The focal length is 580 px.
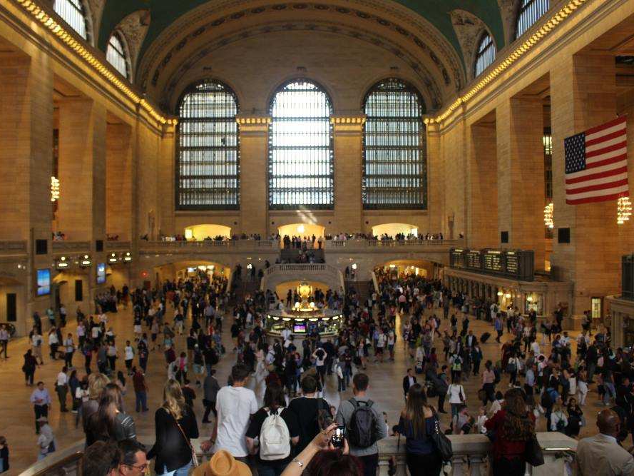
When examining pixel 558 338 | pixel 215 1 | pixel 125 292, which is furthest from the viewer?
pixel 215 1

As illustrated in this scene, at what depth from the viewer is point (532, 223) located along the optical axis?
28679 millimetres

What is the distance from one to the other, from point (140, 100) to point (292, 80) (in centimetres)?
1246

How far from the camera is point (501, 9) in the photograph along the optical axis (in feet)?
92.7

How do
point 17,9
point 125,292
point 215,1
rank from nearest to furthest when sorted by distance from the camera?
point 17,9 → point 125,292 → point 215,1

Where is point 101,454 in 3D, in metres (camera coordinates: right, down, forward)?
(-1.12, 1.13, 2.99)

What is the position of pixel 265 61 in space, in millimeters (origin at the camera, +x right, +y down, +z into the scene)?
(-3806, -13096, 42844)

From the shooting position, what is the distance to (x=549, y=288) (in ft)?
73.1

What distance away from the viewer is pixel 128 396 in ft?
43.2

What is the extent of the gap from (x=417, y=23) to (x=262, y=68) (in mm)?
12028

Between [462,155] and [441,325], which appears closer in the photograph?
[441,325]

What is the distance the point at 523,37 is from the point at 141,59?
873 inches

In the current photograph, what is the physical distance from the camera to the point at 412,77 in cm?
4345

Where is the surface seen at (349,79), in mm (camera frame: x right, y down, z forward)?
(2382, -11783, 43174)

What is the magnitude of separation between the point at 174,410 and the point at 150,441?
984mm

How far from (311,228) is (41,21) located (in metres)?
26.6

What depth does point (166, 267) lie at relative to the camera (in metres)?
39.7

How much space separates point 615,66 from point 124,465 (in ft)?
99.6

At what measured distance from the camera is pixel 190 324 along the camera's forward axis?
919 inches

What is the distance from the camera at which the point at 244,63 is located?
4275 centimetres

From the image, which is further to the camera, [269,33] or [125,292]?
[269,33]

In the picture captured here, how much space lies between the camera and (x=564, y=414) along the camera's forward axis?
10.3 m

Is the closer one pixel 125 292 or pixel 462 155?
pixel 125 292
